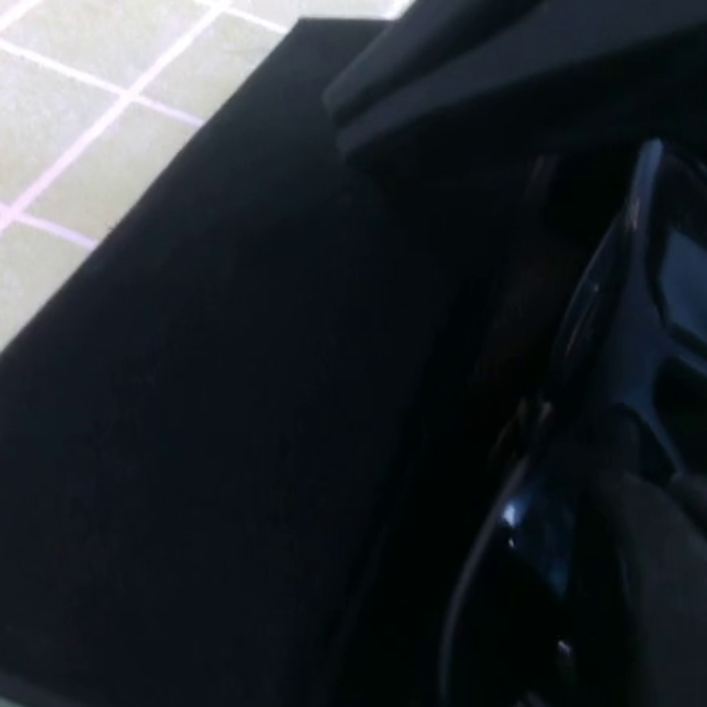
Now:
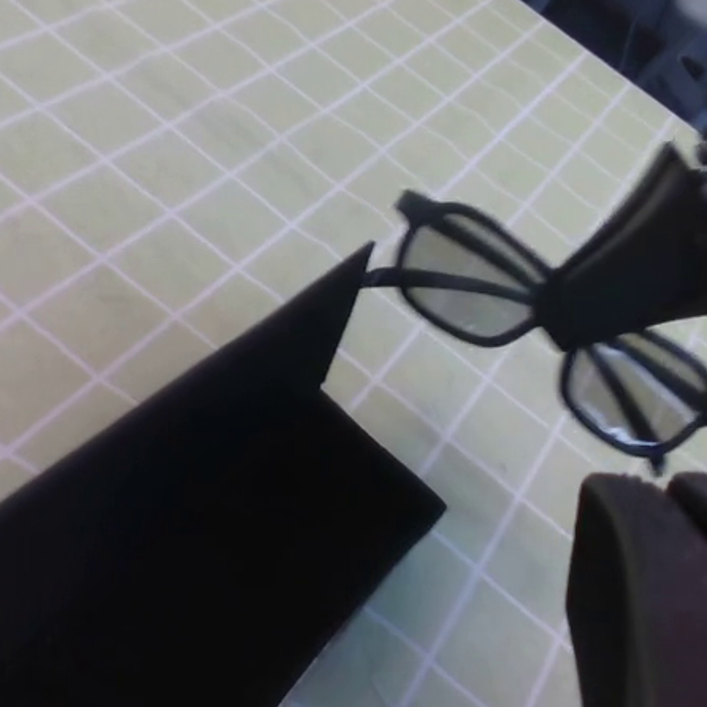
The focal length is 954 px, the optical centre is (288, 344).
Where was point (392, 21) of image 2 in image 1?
out of view
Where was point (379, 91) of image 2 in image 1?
out of view
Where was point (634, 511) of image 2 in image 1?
on the gripper
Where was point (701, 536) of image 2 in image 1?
on the gripper
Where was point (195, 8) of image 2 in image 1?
out of view
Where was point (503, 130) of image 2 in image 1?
out of view
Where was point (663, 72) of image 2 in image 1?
out of view
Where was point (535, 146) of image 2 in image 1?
out of view
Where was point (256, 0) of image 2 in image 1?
out of view
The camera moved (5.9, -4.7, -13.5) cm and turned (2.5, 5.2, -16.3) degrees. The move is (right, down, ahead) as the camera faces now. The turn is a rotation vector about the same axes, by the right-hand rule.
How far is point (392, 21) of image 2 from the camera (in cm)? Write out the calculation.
Match in image 1: out of view, so can't triangulate
Depth by eye ≈ 60.5 cm
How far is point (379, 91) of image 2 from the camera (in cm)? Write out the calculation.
Match in image 1: out of view, so can't triangulate
Depth by eye ≈ 54.6 cm
